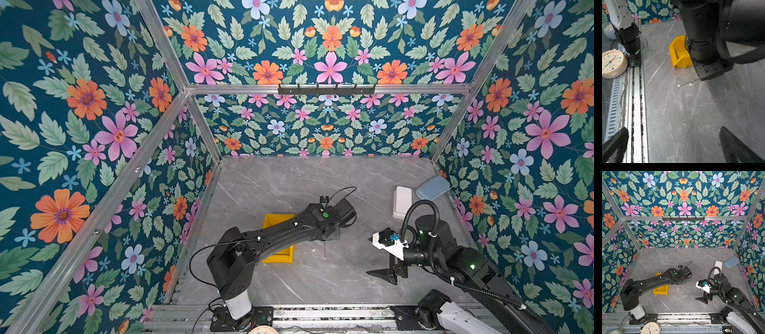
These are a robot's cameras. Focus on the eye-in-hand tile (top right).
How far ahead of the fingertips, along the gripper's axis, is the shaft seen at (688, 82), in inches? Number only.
11.0

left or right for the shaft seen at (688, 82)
right

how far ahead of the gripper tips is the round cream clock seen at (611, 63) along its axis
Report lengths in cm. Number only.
32.7

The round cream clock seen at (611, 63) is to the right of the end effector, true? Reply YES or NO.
NO

